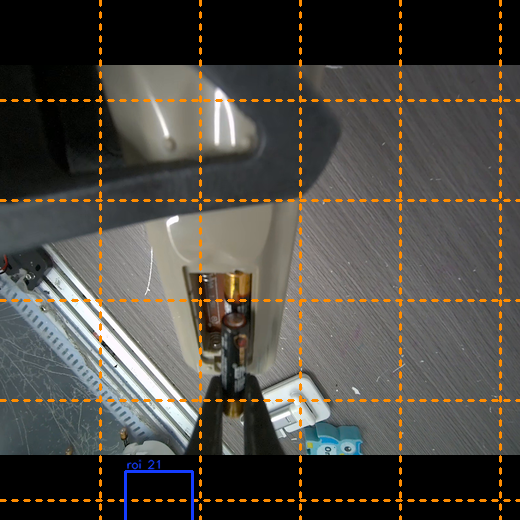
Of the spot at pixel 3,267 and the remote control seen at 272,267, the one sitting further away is the spot at pixel 3,267.
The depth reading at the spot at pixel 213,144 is 4.7 cm.
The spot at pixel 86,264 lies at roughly 27.5 cm from the camera.
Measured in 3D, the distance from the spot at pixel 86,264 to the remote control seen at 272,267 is 31.8 cm.
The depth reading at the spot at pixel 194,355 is 9.7 cm.
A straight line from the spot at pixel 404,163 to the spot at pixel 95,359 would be 46.4 cm long.
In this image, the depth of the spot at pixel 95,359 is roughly 30.9 cm.
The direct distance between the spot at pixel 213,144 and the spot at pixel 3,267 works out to 40.7 cm.
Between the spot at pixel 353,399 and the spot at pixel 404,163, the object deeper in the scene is the spot at pixel 353,399.
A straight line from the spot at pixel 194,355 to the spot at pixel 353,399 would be 28.1 cm long.
